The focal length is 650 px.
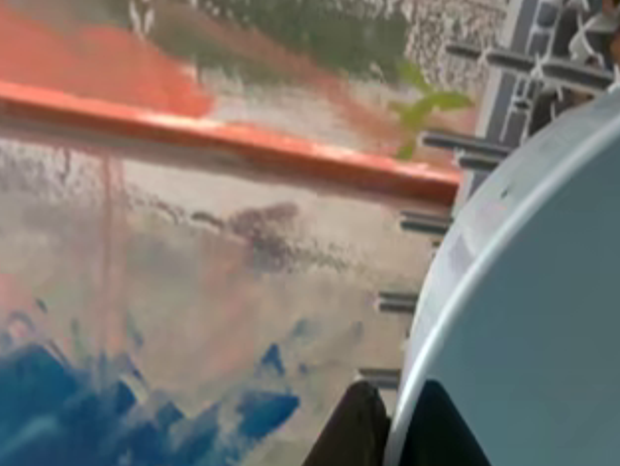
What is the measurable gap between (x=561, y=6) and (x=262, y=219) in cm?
26.8

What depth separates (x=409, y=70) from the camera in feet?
1.583

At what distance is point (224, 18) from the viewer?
1.472ft

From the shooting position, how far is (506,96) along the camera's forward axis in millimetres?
412

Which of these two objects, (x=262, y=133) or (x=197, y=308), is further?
(x=197, y=308)

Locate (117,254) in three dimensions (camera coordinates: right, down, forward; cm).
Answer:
(-14.2, 1.5, 50.4)

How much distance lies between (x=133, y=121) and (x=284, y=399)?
27.0cm

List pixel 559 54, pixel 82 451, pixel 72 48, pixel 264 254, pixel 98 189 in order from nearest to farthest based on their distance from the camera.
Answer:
pixel 559 54, pixel 72 48, pixel 98 189, pixel 264 254, pixel 82 451

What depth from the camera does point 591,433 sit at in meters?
0.130

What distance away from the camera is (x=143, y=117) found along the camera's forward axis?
1.535 feet

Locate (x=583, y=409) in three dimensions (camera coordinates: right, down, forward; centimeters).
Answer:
(5.6, 3.6, 12.9)

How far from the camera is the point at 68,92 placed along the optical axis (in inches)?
17.83

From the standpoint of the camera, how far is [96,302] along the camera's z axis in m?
0.515

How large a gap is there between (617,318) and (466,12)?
39.9cm

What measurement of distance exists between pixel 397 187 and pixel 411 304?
0.146 m

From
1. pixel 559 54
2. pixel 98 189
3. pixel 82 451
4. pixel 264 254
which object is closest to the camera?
pixel 559 54

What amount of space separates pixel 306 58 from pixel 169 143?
117 millimetres

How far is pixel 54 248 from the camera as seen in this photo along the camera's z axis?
49.3cm

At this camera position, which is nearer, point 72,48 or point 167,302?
point 72,48

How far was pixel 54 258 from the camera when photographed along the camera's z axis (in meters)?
0.496

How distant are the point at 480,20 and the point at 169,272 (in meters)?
0.309

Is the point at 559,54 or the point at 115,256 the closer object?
the point at 559,54

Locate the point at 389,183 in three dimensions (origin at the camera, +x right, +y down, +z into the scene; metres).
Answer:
(0.065, -0.041, 0.519)
